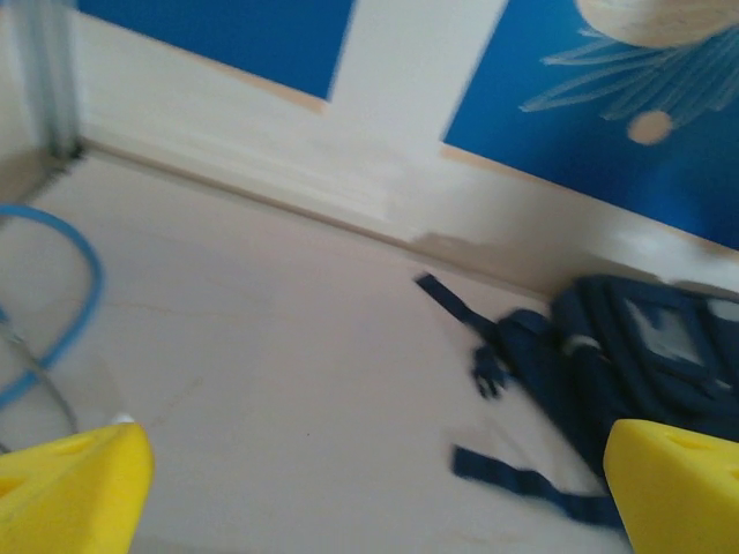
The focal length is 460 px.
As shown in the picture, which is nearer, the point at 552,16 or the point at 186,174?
the point at 552,16

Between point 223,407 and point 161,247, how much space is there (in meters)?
0.18

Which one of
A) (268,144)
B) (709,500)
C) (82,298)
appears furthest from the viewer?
(268,144)

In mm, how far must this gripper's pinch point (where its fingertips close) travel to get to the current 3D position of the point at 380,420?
287

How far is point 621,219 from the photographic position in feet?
1.71

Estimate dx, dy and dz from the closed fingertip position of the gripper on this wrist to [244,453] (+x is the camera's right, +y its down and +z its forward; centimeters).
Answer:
(-8.9, 8.8, 22.2)

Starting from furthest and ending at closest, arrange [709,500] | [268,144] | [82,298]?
[268,144]
[82,298]
[709,500]

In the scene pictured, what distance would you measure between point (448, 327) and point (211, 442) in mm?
256

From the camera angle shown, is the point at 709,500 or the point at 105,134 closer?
the point at 709,500

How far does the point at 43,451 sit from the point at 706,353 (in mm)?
585

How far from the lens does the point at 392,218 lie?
54.5 centimetres

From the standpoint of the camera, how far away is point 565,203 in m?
0.51

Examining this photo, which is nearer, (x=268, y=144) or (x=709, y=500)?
(x=709, y=500)

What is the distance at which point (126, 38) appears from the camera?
43.5 cm

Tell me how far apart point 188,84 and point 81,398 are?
1.045 ft

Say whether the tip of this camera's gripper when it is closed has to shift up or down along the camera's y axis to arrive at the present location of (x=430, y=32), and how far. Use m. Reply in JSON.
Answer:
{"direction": "up", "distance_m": 0.257}

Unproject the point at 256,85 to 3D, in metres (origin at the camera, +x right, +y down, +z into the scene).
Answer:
(-0.114, -0.192, 0.456)

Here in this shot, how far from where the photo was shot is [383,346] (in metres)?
0.43

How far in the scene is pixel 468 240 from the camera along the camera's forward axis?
1.828 ft

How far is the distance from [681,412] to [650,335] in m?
0.09

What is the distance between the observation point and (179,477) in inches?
11.48

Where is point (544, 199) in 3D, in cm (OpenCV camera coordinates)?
(19.7, -8.7, 51.1)

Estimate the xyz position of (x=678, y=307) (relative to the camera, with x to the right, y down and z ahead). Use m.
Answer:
(0.361, 0.037, 0.527)

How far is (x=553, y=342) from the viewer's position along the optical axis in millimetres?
461

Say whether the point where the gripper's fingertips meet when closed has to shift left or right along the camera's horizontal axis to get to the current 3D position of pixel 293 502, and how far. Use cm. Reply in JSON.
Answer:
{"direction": "left", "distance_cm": 5.3}

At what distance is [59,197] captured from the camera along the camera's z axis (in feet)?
1.41

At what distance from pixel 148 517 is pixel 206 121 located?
0.38 meters
